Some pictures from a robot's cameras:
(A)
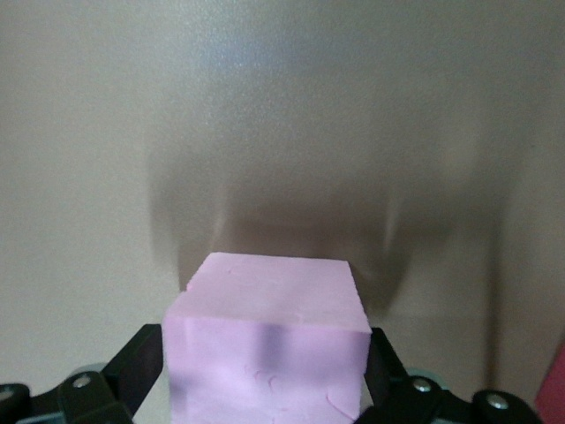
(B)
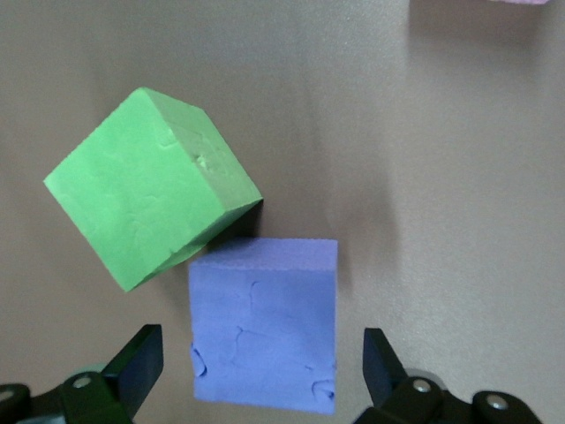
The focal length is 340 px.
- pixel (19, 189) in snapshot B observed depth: 21.4 centimetres
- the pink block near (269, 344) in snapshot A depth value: 10.9 centimetres
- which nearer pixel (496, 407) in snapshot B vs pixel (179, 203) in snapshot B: pixel (496, 407) in snapshot B
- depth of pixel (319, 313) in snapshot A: 11.4 centimetres
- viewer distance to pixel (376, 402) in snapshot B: 12.8 centimetres
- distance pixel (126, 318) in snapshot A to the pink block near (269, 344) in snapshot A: 9.7 centimetres
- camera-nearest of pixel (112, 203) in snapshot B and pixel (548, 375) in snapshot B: pixel (112, 203) in snapshot B
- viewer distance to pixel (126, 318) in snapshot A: 17.0 centimetres
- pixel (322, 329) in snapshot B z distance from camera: 13.2 centimetres
